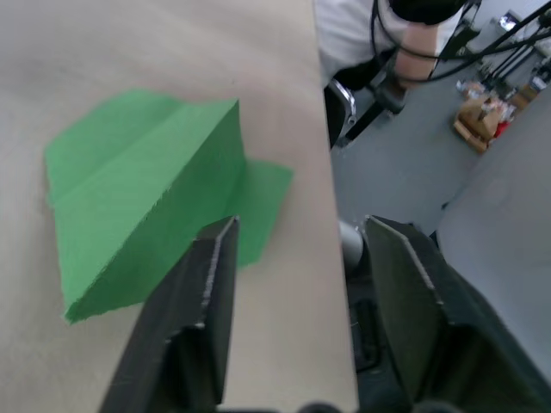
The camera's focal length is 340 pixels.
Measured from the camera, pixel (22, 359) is 0.114 meters away.
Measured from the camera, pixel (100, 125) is 0.182 meters away.
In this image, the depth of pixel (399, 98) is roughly 0.836 meters.
